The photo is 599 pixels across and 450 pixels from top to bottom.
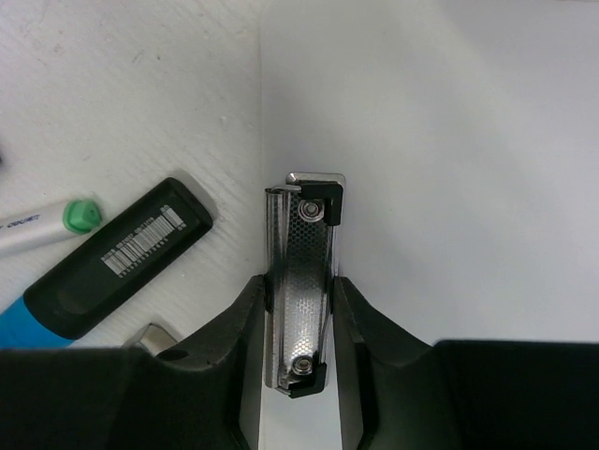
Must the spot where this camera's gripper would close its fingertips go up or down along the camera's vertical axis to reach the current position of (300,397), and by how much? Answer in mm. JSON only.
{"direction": "down", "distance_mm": 51}

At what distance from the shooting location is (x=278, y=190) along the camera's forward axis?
0.422 ft

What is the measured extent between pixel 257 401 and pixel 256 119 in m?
0.089

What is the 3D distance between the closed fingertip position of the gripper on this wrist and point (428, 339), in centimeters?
6.4

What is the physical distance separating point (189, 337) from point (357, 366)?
0.042 meters

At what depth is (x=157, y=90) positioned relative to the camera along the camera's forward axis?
12.2 cm

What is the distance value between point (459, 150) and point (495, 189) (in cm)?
2.2

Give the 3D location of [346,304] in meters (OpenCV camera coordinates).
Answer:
(0.013, 0.023, 0.110)

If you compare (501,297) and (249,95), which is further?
(501,297)

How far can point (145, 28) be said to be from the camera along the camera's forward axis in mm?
115

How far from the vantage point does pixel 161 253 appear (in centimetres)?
13.0

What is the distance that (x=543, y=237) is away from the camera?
147 millimetres

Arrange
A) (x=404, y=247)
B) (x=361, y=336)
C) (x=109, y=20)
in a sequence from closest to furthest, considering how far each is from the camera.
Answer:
1. (x=361, y=336)
2. (x=109, y=20)
3. (x=404, y=247)

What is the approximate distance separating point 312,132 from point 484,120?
6.1 cm

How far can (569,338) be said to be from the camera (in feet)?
0.545

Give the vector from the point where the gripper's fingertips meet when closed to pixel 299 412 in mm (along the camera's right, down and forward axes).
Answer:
(0, 65, 26)

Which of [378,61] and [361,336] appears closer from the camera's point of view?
[361,336]

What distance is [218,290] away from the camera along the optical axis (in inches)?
5.87

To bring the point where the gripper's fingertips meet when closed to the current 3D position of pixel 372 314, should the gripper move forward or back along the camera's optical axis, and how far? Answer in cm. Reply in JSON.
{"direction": "back", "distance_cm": 4.8}

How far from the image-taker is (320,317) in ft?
0.485

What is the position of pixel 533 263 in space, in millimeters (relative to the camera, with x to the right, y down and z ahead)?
(95, 15, 151)

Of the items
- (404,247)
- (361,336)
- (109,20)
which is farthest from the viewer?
(404,247)

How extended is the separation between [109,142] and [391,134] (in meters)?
0.099

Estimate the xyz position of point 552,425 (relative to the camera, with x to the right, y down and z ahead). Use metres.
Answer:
(0.020, 0.016, 0.030)

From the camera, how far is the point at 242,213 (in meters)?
0.138

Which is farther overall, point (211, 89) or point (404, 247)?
point (404, 247)
